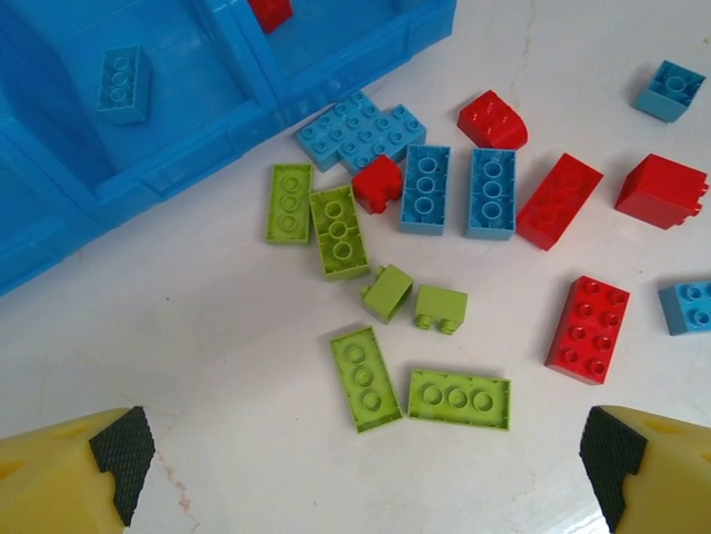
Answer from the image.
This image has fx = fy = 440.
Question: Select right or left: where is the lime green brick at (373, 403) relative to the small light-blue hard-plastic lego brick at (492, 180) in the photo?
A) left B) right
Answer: A)

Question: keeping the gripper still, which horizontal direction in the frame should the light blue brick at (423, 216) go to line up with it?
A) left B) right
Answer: A)

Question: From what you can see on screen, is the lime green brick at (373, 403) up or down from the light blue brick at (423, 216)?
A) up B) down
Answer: B)

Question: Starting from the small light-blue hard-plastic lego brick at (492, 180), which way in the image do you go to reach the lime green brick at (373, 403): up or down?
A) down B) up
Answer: A)

